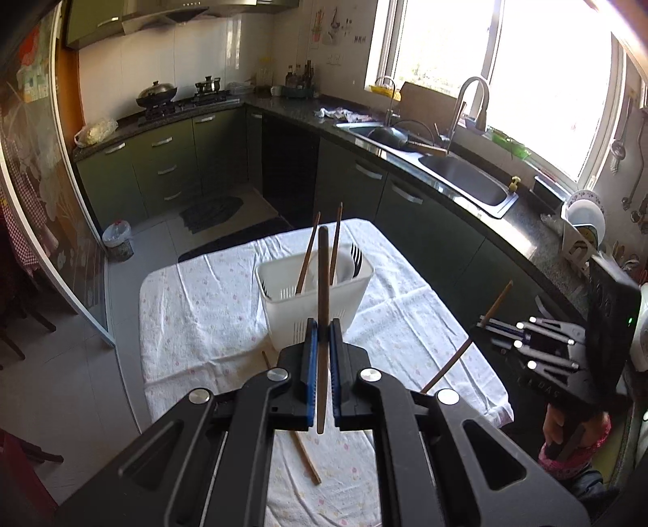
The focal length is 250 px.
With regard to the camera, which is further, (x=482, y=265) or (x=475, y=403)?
(x=482, y=265)

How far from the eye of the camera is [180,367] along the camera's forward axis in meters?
0.34

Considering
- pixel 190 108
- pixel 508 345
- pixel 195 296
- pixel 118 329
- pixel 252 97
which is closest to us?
pixel 508 345

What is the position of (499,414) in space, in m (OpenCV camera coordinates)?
(0.327, 0.274, 0.309)

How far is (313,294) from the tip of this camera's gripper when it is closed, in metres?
0.16

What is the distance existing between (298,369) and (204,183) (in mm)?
1975

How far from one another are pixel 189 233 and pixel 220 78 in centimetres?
140.5

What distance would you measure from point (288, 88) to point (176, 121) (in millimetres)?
863

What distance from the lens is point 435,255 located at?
79.5 cm

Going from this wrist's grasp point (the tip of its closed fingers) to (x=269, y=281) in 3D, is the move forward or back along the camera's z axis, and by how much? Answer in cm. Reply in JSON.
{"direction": "forward", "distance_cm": 19.3}

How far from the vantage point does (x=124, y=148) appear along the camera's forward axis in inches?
42.98

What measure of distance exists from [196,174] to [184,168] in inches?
4.69

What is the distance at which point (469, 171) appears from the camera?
92.9 centimetres

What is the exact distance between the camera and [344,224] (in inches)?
25.22

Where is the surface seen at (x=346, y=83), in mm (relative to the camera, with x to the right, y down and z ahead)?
(167, -1259, 1389)

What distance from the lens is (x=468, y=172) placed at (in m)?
0.94

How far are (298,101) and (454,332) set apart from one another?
169.8 cm

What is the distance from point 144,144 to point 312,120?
44.03 inches

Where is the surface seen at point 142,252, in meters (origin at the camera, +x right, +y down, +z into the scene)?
(-1.269, -0.092, 1.438)

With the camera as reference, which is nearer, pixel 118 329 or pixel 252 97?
pixel 118 329

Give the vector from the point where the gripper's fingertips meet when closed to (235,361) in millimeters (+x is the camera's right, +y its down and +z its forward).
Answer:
(-140, 120, 235)

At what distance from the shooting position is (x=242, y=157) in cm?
176.3

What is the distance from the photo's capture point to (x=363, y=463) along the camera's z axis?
0.27 metres

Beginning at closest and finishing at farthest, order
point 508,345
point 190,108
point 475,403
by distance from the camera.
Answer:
1. point 508,345
2. point 475,403
3. point 190,108

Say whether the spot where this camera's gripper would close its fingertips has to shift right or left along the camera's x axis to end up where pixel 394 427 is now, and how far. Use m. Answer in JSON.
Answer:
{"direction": "right", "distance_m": 0.020}

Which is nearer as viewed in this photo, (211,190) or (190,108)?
(190,108)

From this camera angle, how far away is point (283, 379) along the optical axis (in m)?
0.08
